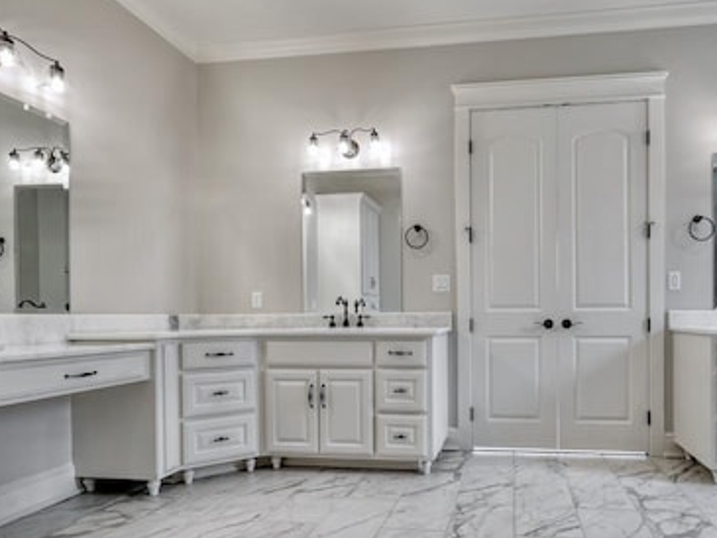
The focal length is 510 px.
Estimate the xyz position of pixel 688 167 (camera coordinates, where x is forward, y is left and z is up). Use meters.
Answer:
(2.94, -2.08, 0.64)

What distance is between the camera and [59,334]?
2.85m

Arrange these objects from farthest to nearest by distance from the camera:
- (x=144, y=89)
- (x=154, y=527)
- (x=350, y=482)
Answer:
(x=144, y=89) > (x=350, y=482) > (x=154, y=527)

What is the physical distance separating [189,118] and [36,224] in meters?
1.45

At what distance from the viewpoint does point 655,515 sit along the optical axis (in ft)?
6.44

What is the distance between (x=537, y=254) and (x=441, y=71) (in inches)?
54.9

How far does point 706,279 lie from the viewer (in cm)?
283

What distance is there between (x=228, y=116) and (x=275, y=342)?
1.75 metres

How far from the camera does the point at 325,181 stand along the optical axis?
369cm

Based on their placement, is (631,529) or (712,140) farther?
(712,140)

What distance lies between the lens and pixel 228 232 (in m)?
3.87

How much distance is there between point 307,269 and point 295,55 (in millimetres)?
1478

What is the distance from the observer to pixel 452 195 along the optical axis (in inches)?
134

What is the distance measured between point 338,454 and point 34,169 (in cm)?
206

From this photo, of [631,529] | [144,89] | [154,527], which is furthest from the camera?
[144,89]

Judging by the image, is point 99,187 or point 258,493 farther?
point 99,187

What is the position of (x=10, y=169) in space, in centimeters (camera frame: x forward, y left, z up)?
(274, 152, 42)

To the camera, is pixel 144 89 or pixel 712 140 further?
pixel 144 89

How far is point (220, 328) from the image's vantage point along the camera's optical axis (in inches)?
148

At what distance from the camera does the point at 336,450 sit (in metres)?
2.94

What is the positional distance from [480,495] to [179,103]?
3191 millimetres

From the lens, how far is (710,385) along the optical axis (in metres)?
2.31

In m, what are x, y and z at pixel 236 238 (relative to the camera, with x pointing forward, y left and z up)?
(3.85, 0.80, 0.19)
